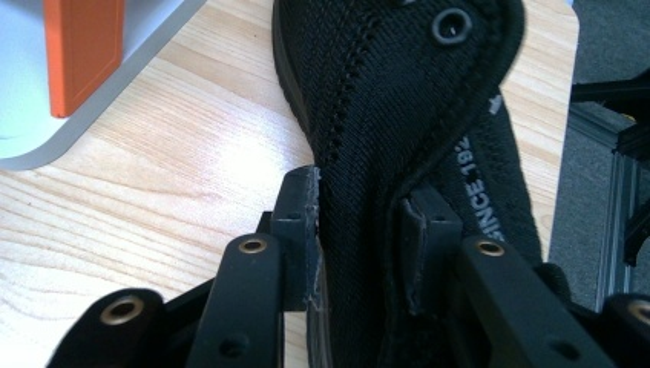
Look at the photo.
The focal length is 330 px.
Q1. please estimate depth for the black shoe at (399, 98)
A1. 9.0 cm

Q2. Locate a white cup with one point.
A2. not visible

Q3. Find the distance between point (581, 204) and the camera.
A3. 93.8 cm

Q4. nearer the camera? point (310, 216) or the orange post
A4. point (310, 216)

